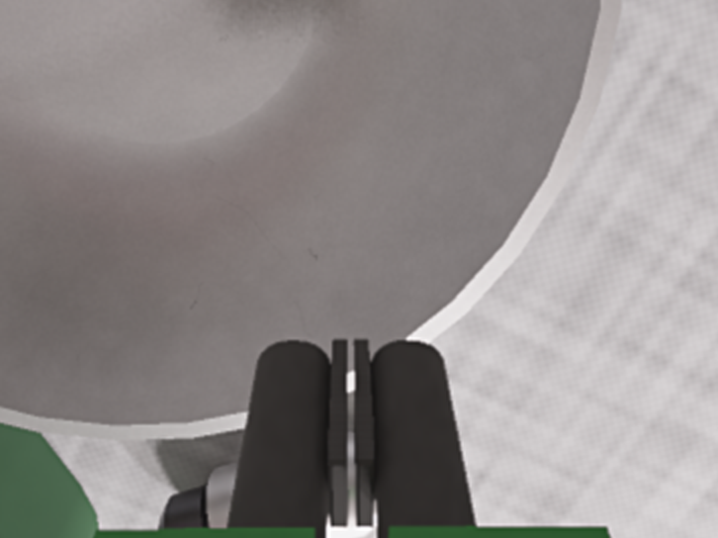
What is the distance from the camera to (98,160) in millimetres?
160

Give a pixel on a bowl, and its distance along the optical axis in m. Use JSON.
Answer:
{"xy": [144, 41], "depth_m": 0.150}

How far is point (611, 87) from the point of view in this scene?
158mm

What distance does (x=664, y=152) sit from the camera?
16.4 centimetres

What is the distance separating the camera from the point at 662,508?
20.0 centimetres

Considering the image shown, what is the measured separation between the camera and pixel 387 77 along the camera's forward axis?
0.15 m

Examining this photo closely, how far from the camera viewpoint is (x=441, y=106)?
0.470 feet

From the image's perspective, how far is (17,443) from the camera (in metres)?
0.18
